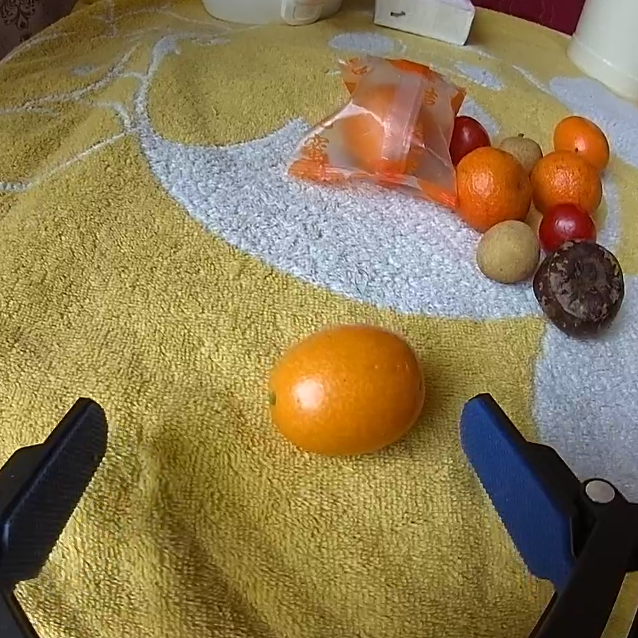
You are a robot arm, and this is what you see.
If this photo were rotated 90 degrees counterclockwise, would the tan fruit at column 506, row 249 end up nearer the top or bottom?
top

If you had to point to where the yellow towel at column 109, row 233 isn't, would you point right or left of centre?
right

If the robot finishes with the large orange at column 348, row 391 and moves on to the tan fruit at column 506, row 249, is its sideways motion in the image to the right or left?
right

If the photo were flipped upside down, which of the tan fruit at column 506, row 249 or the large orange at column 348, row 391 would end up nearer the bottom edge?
the tan fruit

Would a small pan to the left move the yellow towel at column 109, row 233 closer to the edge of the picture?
no

